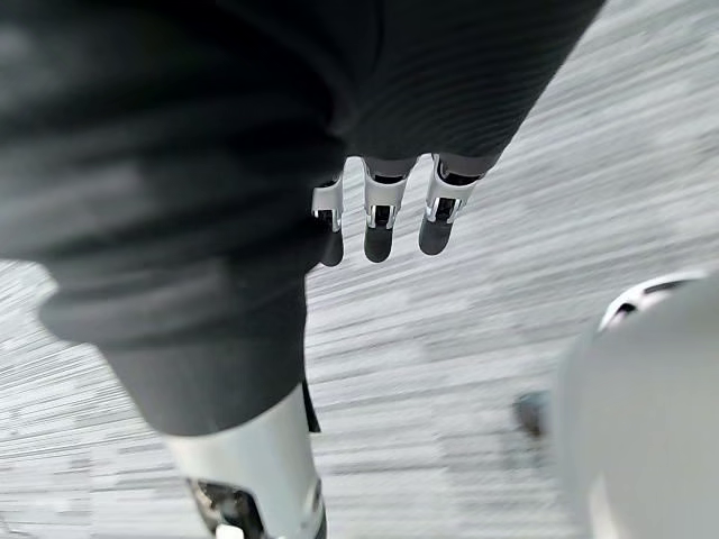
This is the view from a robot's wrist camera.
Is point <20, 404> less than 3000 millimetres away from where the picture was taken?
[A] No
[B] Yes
[B] Yes
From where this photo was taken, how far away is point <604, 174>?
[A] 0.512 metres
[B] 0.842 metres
[A] 0.512 metres
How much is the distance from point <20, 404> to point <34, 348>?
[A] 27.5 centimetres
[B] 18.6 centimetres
[B] 18.6 centimetres
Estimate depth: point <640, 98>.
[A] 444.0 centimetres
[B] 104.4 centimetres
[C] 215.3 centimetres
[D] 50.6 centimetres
[D] 50.6 centimetres
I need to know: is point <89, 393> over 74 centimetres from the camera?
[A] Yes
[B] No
[A] Yes
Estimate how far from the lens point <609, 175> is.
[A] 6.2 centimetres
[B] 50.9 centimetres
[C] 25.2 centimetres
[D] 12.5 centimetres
[B] 50.9 centimetres
